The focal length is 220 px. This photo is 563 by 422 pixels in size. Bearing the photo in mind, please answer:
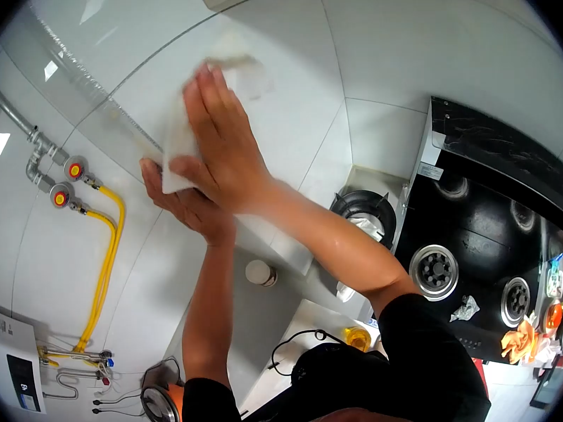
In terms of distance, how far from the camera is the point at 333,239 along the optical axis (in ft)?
0.955

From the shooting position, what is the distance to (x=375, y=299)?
317 mm

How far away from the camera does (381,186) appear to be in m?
0.872

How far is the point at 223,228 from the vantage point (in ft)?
0.986

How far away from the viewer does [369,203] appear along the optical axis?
2.598 feet

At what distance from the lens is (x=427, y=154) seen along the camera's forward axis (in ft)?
1.618

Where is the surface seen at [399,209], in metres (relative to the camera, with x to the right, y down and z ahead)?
(0.488, -0.009, 0.796)

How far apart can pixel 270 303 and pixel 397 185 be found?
0.770 m

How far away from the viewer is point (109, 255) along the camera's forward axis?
1.558ft

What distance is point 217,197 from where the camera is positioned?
246mm

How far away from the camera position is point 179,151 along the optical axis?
0.200 m

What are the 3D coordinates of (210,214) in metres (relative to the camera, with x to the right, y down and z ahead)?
(-0.094, 0.005, 0.278)

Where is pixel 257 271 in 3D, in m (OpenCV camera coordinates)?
(-0.086, 0.217, 0.746)

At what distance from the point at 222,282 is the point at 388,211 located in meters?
0.607
